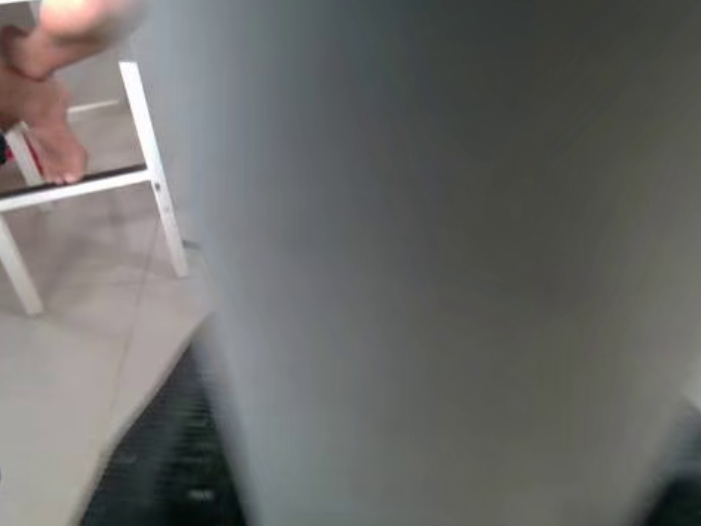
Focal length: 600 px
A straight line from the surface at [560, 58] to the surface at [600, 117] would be 6mm long.
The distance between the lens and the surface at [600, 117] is 49mm.
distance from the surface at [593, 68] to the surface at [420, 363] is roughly 32mm
